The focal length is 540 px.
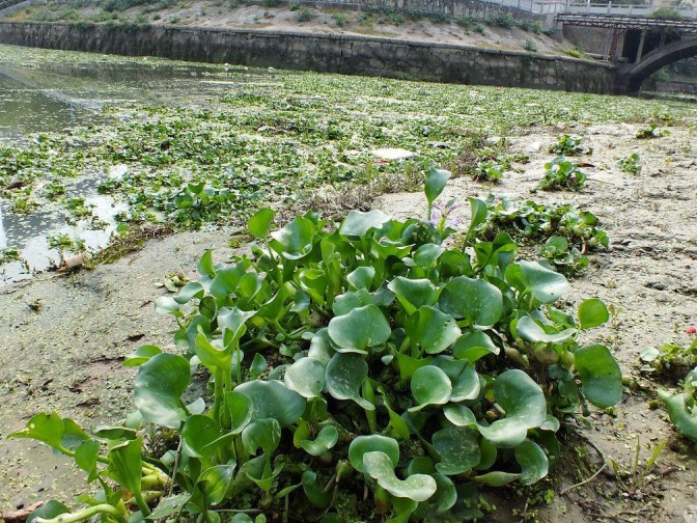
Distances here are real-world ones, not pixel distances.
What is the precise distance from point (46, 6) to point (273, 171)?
37.9m

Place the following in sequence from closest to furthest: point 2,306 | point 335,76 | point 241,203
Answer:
1. point 2,306
2. point 241,203
3. point 335,76

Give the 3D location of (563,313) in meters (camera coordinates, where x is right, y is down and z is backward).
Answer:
(0.58, 0.14, -1.48)

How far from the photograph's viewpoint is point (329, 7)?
23.4 metres

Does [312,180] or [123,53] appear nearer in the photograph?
[312,180]

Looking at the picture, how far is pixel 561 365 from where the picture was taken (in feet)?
4.45

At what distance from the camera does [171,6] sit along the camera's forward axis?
1021 inches

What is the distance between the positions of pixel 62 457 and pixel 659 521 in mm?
1351

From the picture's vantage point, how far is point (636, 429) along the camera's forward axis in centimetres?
135

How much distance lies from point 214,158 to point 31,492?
11.5 ft

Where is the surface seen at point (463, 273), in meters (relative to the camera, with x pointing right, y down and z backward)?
(0.35, 0.04, -1.65)

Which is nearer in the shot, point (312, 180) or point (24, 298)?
point (24, 298)

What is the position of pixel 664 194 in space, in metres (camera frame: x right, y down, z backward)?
(1.87, -0.40, -3.26)

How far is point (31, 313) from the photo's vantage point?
209cm

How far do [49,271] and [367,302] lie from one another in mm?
1848

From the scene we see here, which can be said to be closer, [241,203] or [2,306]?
[2,306]

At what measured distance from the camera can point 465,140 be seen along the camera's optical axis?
5.65 m

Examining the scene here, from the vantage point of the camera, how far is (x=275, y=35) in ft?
64.6

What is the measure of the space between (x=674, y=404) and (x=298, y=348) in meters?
0.93

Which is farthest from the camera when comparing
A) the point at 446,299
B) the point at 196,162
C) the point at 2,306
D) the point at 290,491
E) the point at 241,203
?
the point at 196,162

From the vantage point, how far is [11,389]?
1606 millimetres

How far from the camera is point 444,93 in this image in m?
12.1

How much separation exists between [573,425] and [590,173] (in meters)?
2.87
